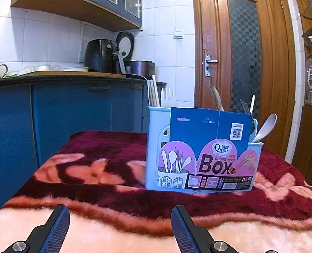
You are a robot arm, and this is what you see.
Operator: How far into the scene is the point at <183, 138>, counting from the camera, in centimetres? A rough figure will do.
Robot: Approx. 25 centimetres.
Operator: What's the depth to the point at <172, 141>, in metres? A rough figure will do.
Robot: Approx. 0.26 metres.
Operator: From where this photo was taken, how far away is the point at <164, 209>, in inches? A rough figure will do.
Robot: Approx. 8 inches.
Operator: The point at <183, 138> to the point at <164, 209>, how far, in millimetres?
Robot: Approx. 96 millimetres.
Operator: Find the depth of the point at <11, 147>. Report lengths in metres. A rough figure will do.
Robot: Approx. 0.48 metres.
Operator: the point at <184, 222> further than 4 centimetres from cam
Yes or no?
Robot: Yes.
